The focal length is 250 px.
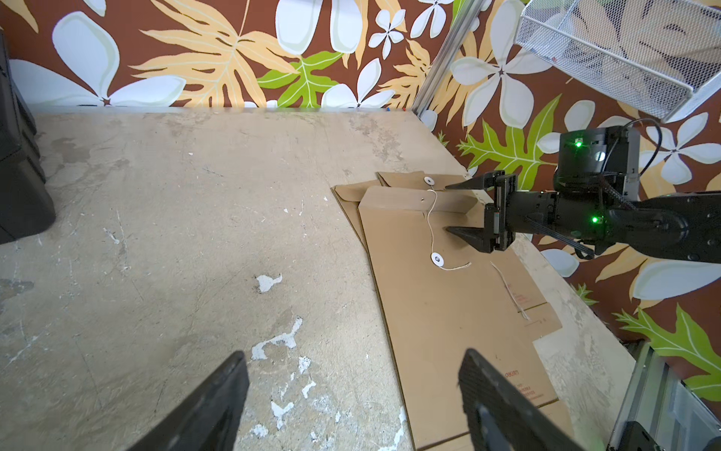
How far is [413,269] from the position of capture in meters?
0.395

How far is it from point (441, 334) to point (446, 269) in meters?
0.104

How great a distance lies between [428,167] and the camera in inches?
23.41

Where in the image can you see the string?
[430,227]

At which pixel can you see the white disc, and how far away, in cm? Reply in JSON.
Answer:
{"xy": [436, 258], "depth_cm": 42.2}

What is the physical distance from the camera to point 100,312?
0.782 ft

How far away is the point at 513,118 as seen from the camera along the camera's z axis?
0.605 m

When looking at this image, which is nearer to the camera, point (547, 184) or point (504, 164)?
point (547, 184)

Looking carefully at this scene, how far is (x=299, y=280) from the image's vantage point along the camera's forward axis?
1.066ft

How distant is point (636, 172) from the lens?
0.285 metres

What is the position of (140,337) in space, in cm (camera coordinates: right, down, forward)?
(-20.6, 10.3, 23.9)

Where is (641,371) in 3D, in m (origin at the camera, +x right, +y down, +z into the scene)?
(0.500, 0.246, 0.445)

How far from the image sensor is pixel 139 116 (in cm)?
38.9

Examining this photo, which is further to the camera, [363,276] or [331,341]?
[363,276]

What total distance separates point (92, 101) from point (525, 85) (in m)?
0.817

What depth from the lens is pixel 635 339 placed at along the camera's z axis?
505 mm

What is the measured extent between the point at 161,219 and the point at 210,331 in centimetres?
14.9

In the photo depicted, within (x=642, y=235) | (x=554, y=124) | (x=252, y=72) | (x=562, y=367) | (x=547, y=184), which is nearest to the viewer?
(x=642, y=235)

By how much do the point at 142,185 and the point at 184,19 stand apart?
0.802 ft
